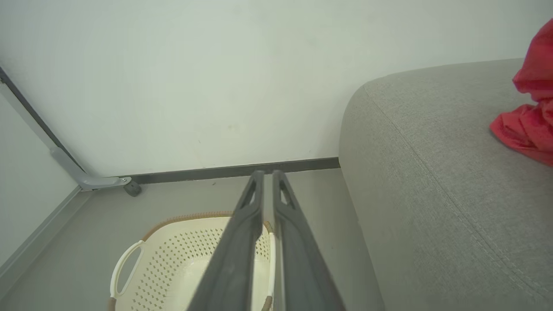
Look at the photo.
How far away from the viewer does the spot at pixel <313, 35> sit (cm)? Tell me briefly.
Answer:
The spot at pixel <313, 35> sits 49.1cm from the camera.
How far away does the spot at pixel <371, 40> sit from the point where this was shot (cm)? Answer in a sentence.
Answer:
In camera coordinates, the spot at pixel <371, 40> has a depth of 48.6cm.
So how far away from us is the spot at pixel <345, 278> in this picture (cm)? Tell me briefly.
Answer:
The depth at the spot at pixel <345, 278> is 47.6cm.
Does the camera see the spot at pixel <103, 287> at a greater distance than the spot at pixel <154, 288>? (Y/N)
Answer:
Y.
